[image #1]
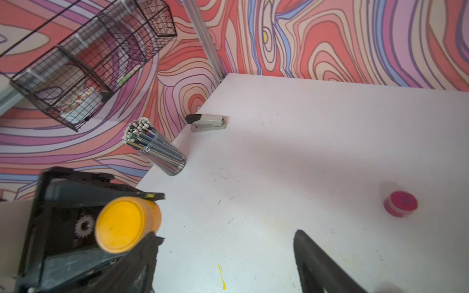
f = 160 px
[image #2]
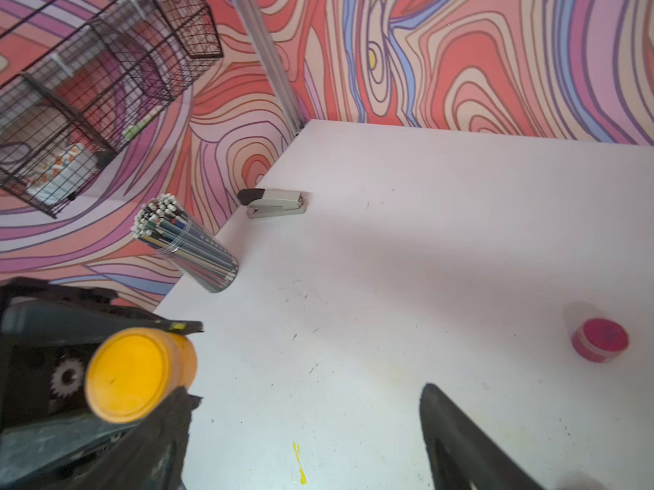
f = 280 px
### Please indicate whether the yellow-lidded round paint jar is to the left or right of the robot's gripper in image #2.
left

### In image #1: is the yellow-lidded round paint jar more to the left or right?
left

